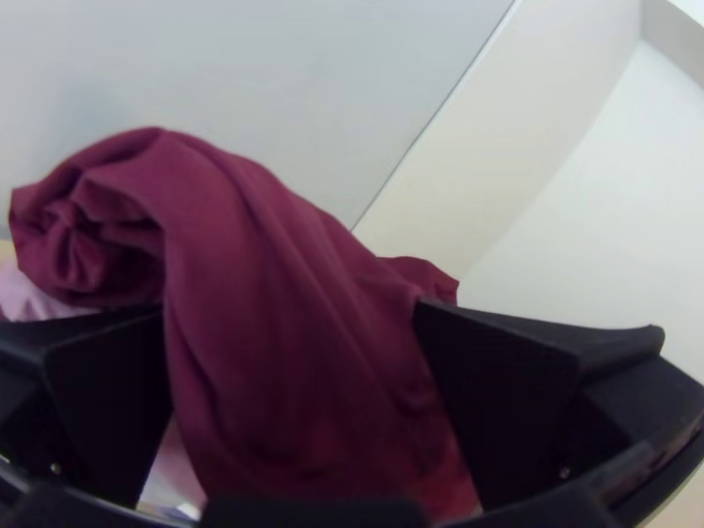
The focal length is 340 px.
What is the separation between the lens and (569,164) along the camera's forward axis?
45.59 inches

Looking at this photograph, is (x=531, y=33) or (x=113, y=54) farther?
(x=531, y=33)

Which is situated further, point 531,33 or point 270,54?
point 531,33

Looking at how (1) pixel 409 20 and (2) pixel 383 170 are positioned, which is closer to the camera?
(1) pixel 409 20

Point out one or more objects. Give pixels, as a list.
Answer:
- maroon cloth (265, 324)

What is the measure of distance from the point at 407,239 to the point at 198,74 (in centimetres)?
67.9

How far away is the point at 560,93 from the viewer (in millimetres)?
752

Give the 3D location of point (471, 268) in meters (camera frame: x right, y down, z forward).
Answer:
(0.552, 0.030, 1.484)

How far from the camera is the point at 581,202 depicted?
1134 mm

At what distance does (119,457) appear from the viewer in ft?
0.173

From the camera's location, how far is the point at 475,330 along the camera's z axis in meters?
0.077

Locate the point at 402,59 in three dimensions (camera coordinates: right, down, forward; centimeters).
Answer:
(8.1, -29.5, 42.2)

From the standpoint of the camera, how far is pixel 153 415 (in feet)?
0.229

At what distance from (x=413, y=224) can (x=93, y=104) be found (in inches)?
28.79

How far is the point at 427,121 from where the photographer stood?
1.835 feet

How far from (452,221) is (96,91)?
910 mm

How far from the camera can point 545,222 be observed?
4.110 feet

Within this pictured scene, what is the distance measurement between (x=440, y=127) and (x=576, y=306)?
41.36 inches
